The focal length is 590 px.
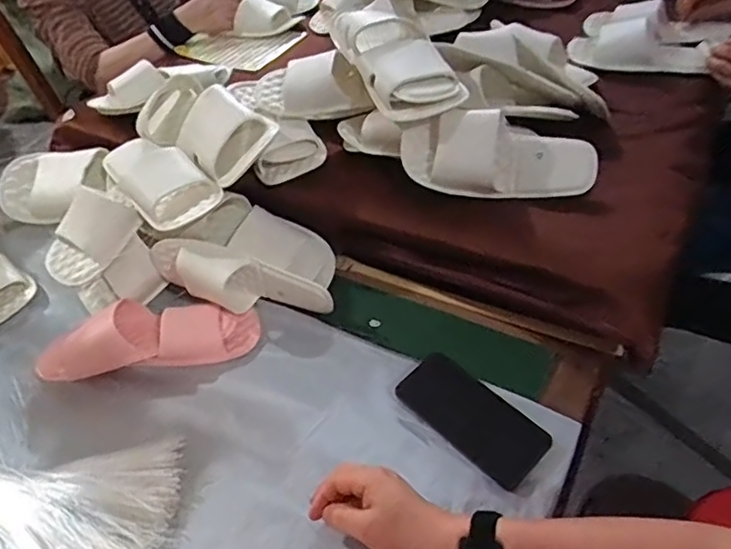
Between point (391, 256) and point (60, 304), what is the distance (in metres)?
0.47

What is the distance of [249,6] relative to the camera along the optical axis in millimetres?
1116

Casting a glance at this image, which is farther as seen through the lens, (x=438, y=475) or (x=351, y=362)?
(x=351, y=362)

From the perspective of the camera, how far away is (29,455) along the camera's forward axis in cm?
65.6

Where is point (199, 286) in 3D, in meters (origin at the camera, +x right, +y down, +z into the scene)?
(-0.209, 0.015, 0.741)

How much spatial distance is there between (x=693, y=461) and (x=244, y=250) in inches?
42.66

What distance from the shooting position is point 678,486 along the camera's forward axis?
1.26m

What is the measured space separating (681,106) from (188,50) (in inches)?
35.13

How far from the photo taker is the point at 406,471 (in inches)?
23.54

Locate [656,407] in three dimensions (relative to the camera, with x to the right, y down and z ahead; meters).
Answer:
(0.679, 0.311, 1.376)

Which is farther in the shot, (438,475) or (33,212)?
(33,212)

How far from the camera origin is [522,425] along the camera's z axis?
0.62m

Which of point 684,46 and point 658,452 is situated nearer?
point 684,46

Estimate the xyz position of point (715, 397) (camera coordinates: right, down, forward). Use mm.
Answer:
(783, 275, 1320)

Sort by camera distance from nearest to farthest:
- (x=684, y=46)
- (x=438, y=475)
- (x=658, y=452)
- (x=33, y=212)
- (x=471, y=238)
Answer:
1. (x=438, y=475)
2. (x=471, y=238)
3. (x=33, y=212)
4. (x=684, y=46)
5. (x=658, y=452)

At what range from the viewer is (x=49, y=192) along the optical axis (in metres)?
0.84

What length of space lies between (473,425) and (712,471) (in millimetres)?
918

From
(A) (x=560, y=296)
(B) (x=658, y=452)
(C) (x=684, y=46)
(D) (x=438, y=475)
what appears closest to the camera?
(D) (x=438, y=475)

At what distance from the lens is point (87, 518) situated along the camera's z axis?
58.5cm

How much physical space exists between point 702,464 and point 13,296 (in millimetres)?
1351

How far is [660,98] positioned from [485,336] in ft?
1.58

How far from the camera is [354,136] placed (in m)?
0.81

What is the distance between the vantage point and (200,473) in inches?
24.86
